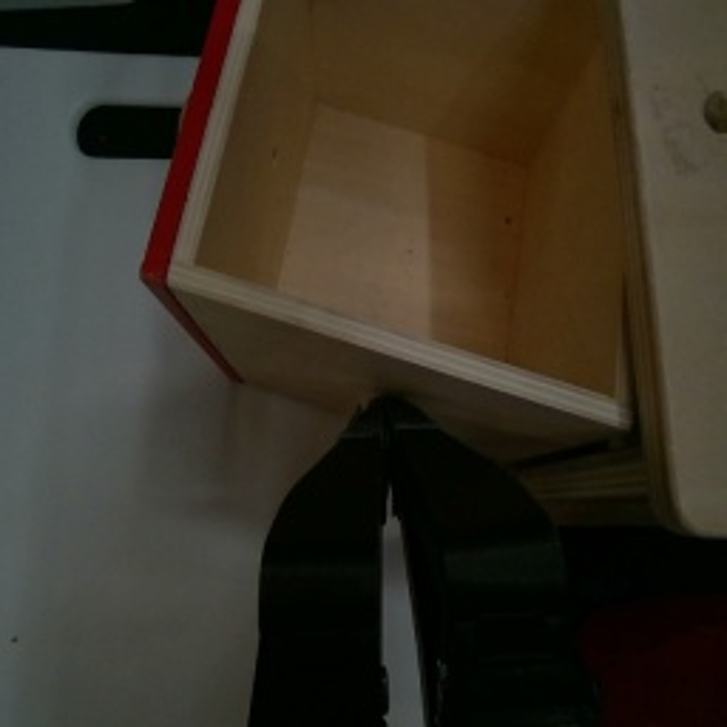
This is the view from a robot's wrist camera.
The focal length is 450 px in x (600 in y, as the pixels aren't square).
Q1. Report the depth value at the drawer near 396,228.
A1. Approx. 0.208 meters.

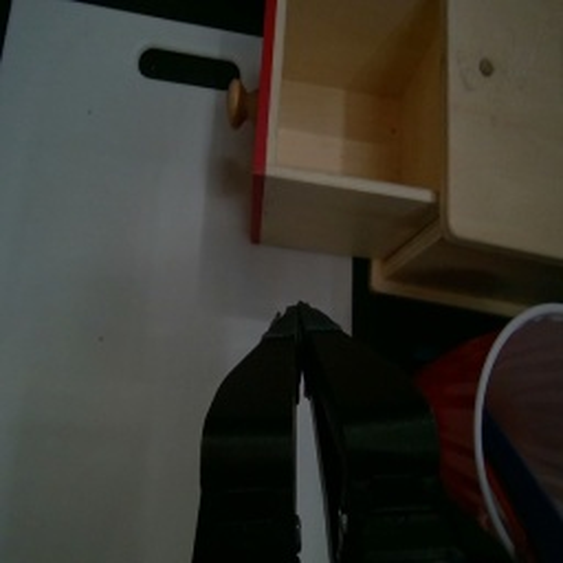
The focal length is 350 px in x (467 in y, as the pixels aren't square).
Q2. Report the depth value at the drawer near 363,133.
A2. Approx. 0.287 meters.

